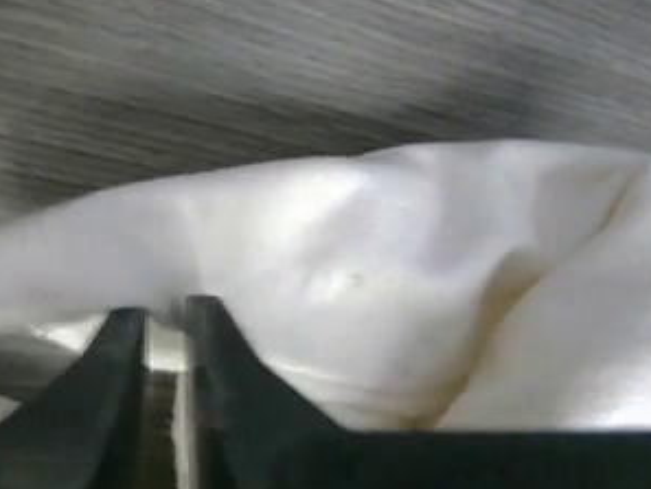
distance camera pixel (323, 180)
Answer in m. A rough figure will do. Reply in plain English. From where the picture was taken, pixel (323, 180) is about 0.16 meters away.
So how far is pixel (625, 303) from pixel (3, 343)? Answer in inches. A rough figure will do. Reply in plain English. The distance separating pixel (625, 303) and pixel (3, 343) is roughly 5 inches.
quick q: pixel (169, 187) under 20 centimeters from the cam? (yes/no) Yes
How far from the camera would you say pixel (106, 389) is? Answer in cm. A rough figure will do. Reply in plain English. The estimated depth of pixel (106, 389) from the camera is 10 centimeters.
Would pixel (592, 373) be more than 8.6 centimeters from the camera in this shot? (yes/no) Yes
